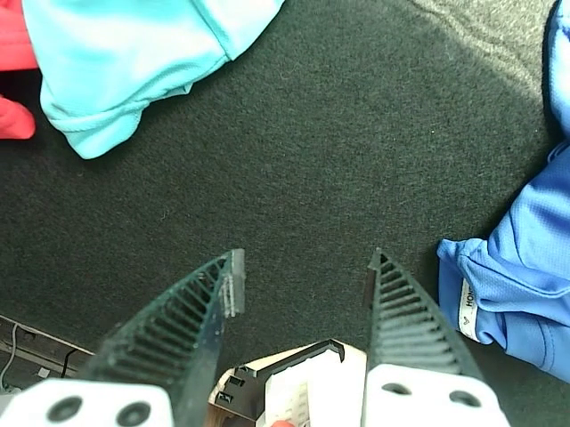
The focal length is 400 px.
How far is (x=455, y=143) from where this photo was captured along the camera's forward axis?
23.5cm

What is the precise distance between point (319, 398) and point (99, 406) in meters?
0.228

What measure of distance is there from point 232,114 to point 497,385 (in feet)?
0.834

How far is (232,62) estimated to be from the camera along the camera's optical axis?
224 mm

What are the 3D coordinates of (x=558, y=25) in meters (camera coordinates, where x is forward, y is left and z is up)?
(0.217, -0.149, 0.102)

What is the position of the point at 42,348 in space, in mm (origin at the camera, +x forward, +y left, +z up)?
(277, 167, -93)

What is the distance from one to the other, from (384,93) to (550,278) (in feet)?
0.444

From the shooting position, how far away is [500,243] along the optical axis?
0.235 metres

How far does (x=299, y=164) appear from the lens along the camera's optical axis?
23.9 cm

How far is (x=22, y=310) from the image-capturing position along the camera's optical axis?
0.265 metres

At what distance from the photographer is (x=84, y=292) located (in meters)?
0.262

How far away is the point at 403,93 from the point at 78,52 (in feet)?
0.559

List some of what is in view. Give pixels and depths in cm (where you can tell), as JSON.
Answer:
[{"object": "blue shirt", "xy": [525, 268], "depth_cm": 22.7}, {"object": "turquoise shirt", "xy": [134, 53], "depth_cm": 20.0}, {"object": "red garment", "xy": [13, 62]}]

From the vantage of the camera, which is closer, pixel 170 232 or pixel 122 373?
pixel 122 373

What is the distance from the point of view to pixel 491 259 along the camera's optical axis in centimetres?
22.8

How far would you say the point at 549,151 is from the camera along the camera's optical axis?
0.776 ft

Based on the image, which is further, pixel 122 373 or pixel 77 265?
pixel 77 265
